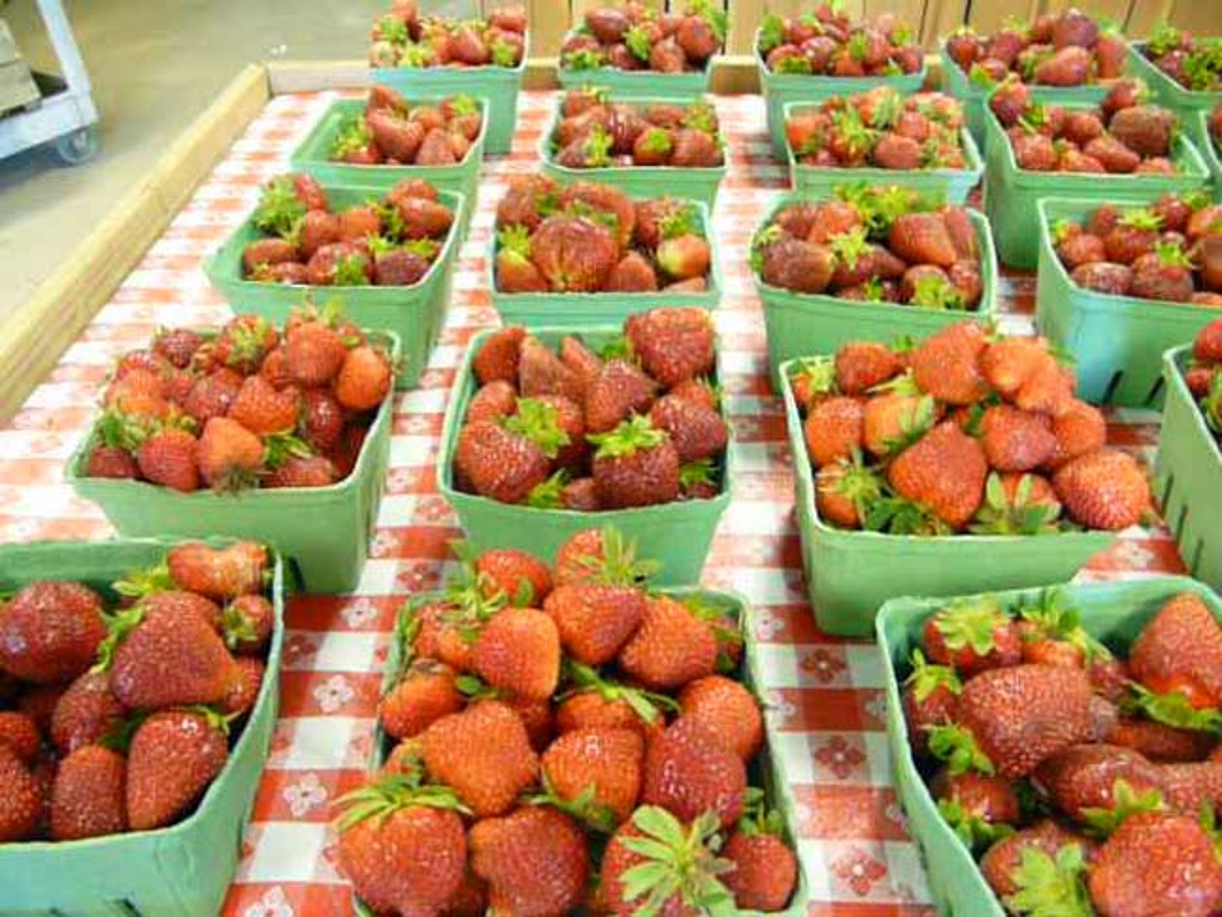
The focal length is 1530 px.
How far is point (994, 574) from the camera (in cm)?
60.4
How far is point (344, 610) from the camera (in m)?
0.66
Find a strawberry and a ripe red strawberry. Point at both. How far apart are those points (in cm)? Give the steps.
Strawberry: pixel (172, 765), depth ~ 51.9 cm
Ripe red strawberry: pixel (170, 663), depth ~ 53.3 cm
Offset across the image ~ 3.3 cm
Depth offset = 53.3 - 51.9 = 1.4 cm
Total distance = sqrt(offset across the image**2 + depth offset**2) = sqrt(3.3**2 + 1.4**2) = 3.6 cm
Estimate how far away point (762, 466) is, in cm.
73.2
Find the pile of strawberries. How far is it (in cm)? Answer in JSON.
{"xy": [960, 440], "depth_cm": 60.1}
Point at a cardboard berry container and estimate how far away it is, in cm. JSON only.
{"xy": [264, 514], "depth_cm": 62.0}
